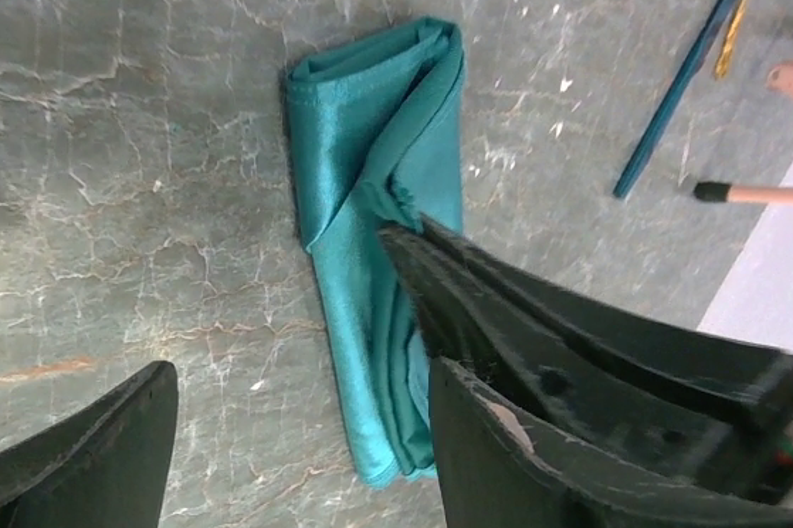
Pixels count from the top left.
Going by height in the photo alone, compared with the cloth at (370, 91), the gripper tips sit lower.
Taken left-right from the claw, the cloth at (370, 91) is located 1.0 in to the right.
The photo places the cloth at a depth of 8.3 in.
